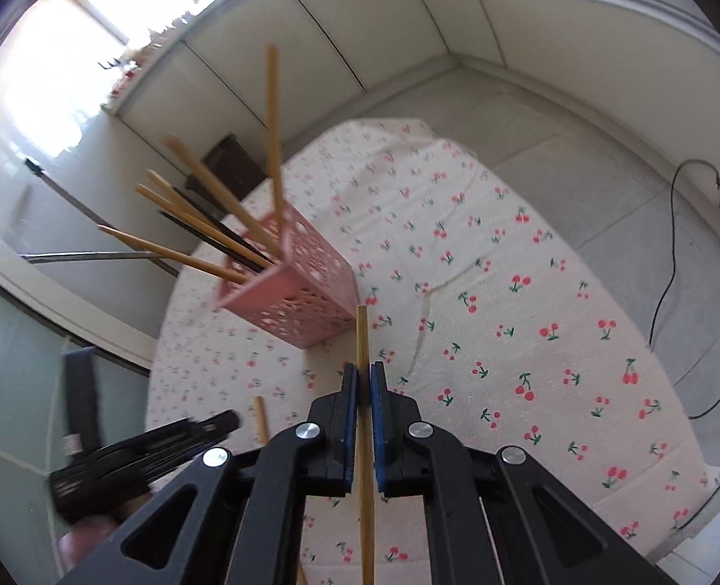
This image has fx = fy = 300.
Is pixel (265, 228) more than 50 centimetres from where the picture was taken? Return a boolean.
false
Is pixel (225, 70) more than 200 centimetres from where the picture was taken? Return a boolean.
false
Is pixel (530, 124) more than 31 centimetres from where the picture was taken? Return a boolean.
true
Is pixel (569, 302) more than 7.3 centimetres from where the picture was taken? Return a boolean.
true
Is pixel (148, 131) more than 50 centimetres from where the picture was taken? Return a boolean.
true
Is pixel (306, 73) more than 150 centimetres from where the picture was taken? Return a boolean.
false
